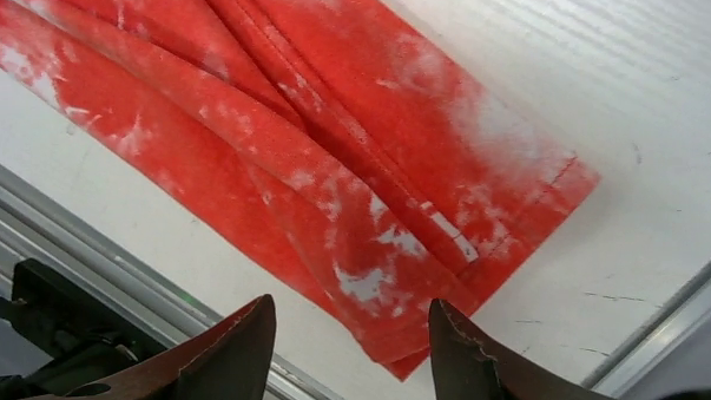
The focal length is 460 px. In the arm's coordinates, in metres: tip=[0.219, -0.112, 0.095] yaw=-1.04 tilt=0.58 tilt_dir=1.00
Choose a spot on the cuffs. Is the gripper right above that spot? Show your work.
Cuffs: at (465, 240)
Going straight down, the gripper lands at: (384, 263)
Offset right in the image ≈ 0.028 m
Offset up in the image ≈ 0.001 m
Image right, in the arm's axes = (cos(yaw), sin(yaw)) = (cos(-1.04), sin(-1.04)) = (0.506, -0.862)
Image up, in the arm's axes = (-sin(yaw), cos(yaw)) = (0.862, 0.506)
Move = offset right · image right + offset up · image up = 0.028 · (0.506, -0.862) + 0.001 · (0.862, 0.506) = (0.015, -0.024) m
Target = tip + move = (0.219, -0.112) + (0.015, -0.024) = (0.234, -0.136) m
Length of the move = √(0.015² + (-0.024)²) = 0.028 m
Lined up (within 0.02 m)? 0.028 ≥ 0.02, so no
